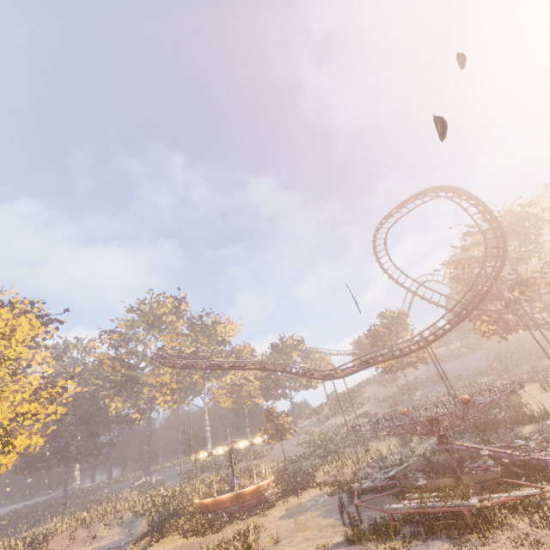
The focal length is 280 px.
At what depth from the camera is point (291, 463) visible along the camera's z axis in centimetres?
3709

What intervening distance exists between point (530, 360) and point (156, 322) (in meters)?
72.0

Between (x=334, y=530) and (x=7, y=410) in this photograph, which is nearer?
(x=334, y=530)

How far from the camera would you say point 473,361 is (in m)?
57.1

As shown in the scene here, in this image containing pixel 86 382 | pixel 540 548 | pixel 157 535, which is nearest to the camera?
pixel 540 548

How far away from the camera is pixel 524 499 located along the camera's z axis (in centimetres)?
1124

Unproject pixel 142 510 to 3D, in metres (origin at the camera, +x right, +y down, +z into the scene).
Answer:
(-15.54, 27.51, 32.19)

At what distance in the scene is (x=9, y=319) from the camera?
23.3m

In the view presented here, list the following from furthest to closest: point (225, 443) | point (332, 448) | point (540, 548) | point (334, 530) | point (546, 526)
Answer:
1. point (332, 448)
2. point (225, 443)
3. point (334, 530)
4. point (546, 526)
5. point (540, 548)

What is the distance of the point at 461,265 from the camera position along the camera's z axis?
32938mm

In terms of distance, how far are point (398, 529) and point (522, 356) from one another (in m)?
53.7

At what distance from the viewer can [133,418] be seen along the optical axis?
225 feet

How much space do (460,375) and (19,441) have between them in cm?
5969

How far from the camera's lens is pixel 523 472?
13.5 meters

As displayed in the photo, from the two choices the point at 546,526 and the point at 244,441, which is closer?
the point at 546,526

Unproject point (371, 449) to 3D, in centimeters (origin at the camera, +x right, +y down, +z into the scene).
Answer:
(1205, 2180, 3428)

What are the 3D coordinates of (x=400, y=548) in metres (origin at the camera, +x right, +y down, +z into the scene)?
(4.60, 10.01, 10.05)

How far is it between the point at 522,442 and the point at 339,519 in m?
12.5

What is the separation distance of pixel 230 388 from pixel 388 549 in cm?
6181

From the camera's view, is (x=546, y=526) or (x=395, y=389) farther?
(x=395, y=389)

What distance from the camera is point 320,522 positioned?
1577 centimetres

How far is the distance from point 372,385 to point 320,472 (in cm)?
4721

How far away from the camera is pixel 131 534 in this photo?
28547 millimetres
